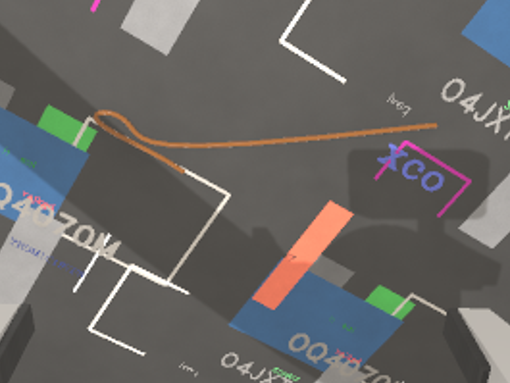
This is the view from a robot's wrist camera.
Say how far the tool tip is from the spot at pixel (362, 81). Around 20.3 centimeters, I'd say.
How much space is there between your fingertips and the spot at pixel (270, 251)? About 22.6 centimeters straight-line.
